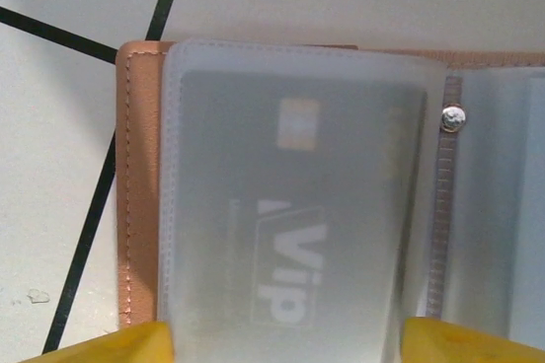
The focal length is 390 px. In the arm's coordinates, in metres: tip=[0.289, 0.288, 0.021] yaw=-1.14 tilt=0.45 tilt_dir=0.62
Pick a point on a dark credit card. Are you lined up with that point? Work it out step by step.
Dark credit card: at (296, 222)
Spot straight below the gripper: (284, 340)
Offset right in the picture ≈ 0.004 m
Offset up in the picture ≈ 0.029 m
Picture right, in the arm's axes = (cos(yaw), sin(yaw)) = (cos(-1.14), sin(-1.14)) = (0.418, -0.909)
Picture up, in the arm's axes = (-sin(yaw), cos(yaw)) = (0.909, 0.418)
Move = offset right × picture right + offset up × picture up = 0.004 × (0.418, -0.909) + 0.029 × (0.909, 0.418) = (0.028, 0.008) m
Goal = tip + move = (0.289, 0.288) + (0.028, 0.008) = (0.317, 0.296) m
Length of the move = √(0.028² + 0.008²) = 0.029 m
Lined up (within 0.02 m)? 0.029 ≥ 0.02, so no
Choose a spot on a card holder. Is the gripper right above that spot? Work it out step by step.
Card holder: at (138, 173)
Spot straight below the gripper: (284, 340)
Offset right in the picture ≈ -0.036 m
Offset up in the picture ≈ 0.041 m
Picture right, in the arm's axes = (cos(yaw), sin(yaw)) = (cos(-1.14), sin(-1.14)) = (0.418, -0.909)
Picture up, in the arm's axes = (-sin(yaw), cos(yaw)) = (0.909, 0.418)
Move = offset right × picture right + offset up × picture up = -0.036 × (0.418, -0.909) + 0.041 × (0.909, 0.418) = (0.022, 0.050) m
Goal = tip + move = (0.289, 0.288) + (0.022, 0.050) = (0.311, 0.338) m
Length of the move = √(0.022² + 0.050²) = 0.055 m
Lined up (within 0.02 m)? 0.055 ≥ 0.02, so no
